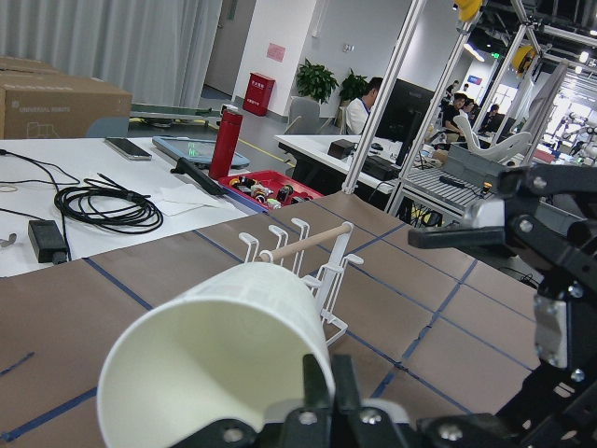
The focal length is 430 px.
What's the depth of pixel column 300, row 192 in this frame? It's roughly 146.7 cm from the lens.
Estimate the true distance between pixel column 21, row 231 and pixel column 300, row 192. Approximately 84.3 cm.
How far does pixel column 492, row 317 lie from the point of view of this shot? It's roughly 96.8 cm from the lens.
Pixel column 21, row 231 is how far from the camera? Approximately 82.6 cm.
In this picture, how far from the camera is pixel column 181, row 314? That's 18.9 cm.
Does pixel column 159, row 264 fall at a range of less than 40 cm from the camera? no
